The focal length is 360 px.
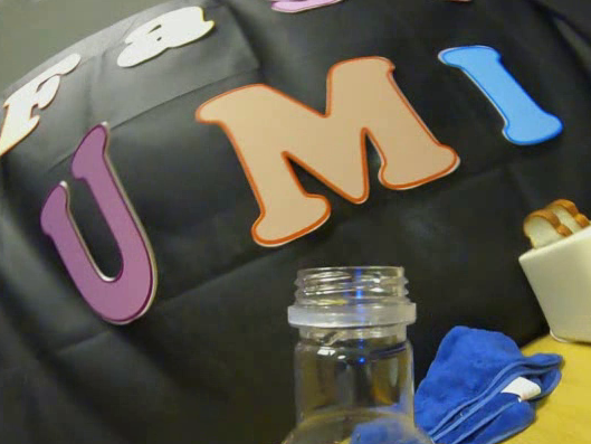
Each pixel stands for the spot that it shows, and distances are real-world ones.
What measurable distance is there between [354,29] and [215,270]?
56.8 centimetres

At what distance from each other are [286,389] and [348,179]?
358 millimetres

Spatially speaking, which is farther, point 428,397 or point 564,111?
point 564,111

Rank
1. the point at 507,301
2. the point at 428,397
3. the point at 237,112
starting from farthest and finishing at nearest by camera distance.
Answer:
the point at 237,112
the point at 507,301
the point at 428,397

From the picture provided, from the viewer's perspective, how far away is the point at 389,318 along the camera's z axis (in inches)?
3.73

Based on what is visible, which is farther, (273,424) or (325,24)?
(325,24)

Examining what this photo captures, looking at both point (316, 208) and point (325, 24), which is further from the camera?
point (325, 24)

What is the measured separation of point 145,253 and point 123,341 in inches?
7.27

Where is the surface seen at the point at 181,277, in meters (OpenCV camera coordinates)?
(-0.173, 0.087, 0.514)

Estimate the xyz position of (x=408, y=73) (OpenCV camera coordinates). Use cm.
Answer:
(18.1, -31.0, 56.8)

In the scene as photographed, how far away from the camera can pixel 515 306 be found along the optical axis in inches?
17.15

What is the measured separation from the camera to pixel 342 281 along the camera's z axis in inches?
3.97

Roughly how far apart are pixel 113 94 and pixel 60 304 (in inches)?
18.47

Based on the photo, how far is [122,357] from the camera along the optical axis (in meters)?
0.502

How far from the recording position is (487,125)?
0.518m

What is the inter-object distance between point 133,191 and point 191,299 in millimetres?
228

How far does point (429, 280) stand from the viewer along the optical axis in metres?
0.467

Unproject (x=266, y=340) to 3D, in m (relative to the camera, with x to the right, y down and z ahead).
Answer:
(-0.045, 0.187, 0.478)

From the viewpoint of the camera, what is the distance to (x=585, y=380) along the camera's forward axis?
245 millimetres

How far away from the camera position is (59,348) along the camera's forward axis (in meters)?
0.514

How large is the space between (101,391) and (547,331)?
758 mm

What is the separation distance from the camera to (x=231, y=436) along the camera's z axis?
456 mm

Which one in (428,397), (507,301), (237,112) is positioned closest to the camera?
(428,397)
